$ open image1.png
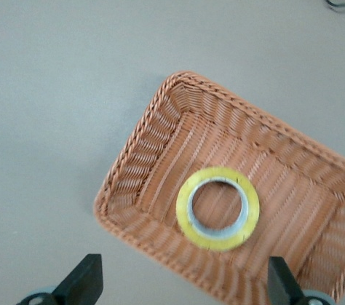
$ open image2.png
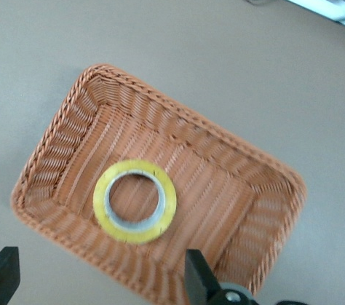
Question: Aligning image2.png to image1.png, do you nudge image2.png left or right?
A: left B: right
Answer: B

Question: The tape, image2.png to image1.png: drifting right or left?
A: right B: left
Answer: A

